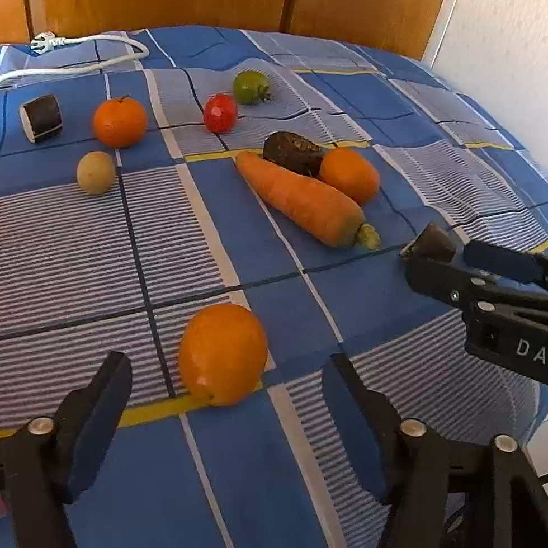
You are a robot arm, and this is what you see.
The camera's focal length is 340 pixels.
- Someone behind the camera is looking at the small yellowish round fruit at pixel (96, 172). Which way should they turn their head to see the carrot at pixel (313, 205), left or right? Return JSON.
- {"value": "right"}
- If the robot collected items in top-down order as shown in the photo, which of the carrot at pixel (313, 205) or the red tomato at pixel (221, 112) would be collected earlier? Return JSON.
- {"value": "the red tomato"}
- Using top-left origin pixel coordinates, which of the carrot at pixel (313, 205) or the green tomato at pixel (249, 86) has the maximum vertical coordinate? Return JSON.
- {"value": "the carrot"}
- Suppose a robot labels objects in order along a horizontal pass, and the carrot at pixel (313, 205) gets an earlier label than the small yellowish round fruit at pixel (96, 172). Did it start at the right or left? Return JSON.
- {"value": "right"}
